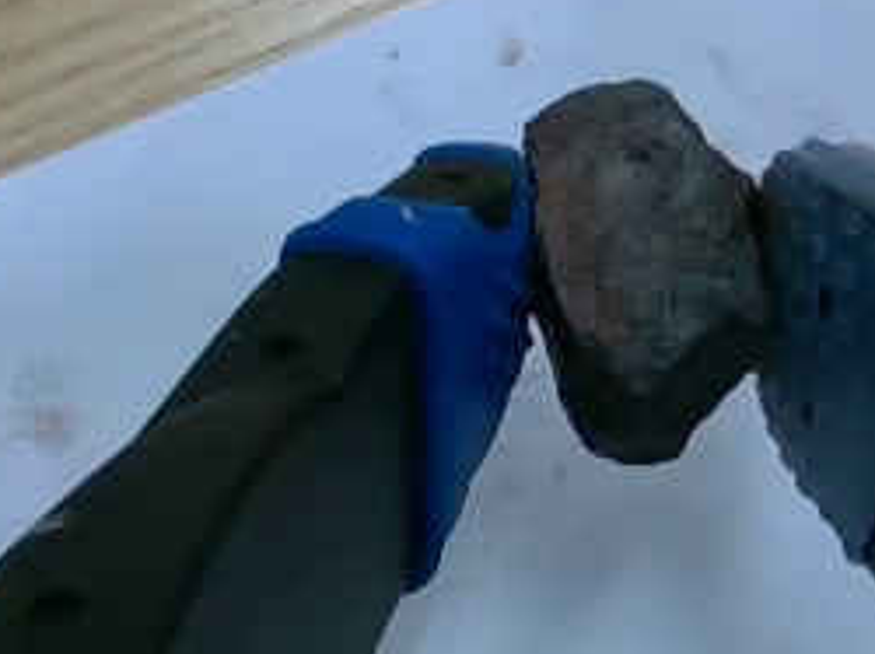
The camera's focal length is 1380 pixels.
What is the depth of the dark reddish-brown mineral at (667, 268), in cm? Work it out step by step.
True span ≈ 2.1 cm
Opposite edges: (537, 283), (760, 259)
Span in pixels = sqrt((760 - 537)^2 + (283 - 259)^2) = 224 px
Distance from the camera = focal length * true span / span in pixels = 1380 * 2.1 / 224 = 12.9 cm
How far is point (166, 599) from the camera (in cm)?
7.7
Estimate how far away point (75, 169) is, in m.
0.14
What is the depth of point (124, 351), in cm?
14.0
